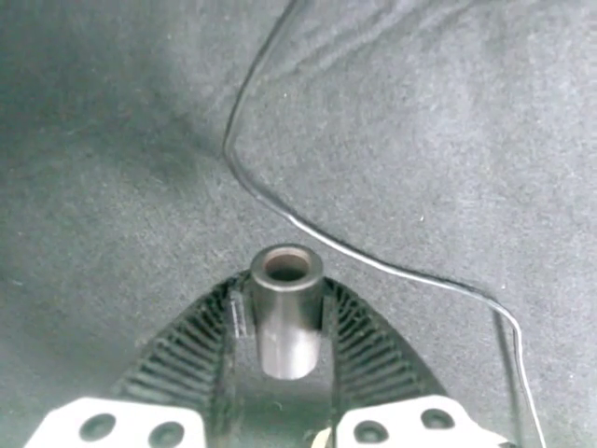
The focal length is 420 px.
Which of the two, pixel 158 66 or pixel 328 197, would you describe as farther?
pixel 328 197

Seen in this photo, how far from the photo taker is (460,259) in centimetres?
19.3

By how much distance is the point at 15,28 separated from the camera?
14.1cm

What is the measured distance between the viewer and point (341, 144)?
0.534 feet

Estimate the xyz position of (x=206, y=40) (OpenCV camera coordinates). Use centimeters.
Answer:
(-3.5, -6.2, 14.3)

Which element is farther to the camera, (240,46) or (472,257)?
(472,257)

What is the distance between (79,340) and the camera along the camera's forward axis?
221 millimetres

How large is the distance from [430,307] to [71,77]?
0.181 m

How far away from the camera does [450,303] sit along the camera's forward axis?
0.207 meters

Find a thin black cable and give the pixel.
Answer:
(281,211)

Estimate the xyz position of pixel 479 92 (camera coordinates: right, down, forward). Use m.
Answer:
(0.062, -0.047, 0.153)

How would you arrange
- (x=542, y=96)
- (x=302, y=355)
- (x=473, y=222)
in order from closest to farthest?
(x=302, y=355), (x=542, y=96), (x=473, y=222)

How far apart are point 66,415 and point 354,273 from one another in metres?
0.138

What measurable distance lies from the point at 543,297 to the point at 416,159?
0.101 meters

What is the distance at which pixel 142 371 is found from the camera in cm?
8.7

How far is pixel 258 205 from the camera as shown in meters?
0.177

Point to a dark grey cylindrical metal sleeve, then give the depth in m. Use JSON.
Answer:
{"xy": [286, 322], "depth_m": 0.118}

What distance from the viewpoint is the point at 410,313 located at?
0.685ft

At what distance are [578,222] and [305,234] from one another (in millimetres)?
117
